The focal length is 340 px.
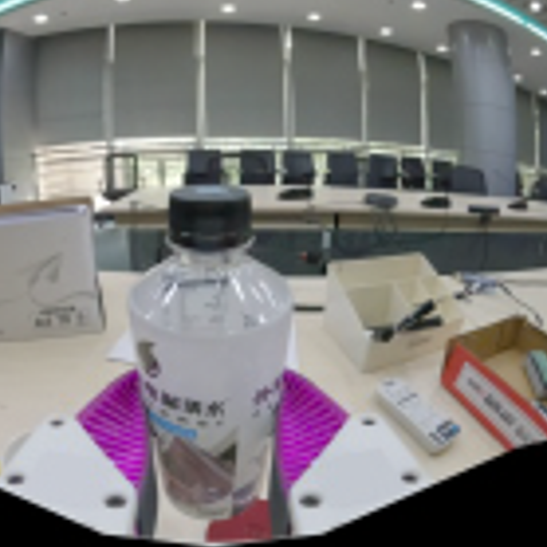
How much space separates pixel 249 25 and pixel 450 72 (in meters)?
4.147

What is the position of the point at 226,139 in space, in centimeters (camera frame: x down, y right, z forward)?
(-199.6, -67.0, 484.3)

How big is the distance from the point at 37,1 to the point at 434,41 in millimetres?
5914

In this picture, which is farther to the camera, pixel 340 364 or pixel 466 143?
pixel 466 143

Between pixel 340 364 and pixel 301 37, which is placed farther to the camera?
pixel 301 37

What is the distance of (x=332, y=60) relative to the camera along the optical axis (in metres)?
4.812

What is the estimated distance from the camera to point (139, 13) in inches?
135.91

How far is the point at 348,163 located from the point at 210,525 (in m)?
5.163

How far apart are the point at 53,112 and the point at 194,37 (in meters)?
2.457

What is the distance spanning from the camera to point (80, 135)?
4.188 meters

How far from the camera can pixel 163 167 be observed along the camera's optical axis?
15.465 feet

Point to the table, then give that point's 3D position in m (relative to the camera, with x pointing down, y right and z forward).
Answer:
[49, 387], at (0.175, -0.307, 0.394)

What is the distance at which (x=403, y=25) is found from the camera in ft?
12.700

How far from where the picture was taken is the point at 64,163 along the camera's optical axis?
4.269m

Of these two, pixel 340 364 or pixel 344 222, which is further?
pixel 344 222

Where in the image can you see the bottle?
(210, 348)

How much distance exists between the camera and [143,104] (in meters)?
4.311

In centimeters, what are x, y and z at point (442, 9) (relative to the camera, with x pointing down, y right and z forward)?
(-318.4, 240.5, 296.0)

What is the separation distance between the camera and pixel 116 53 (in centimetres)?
390.5
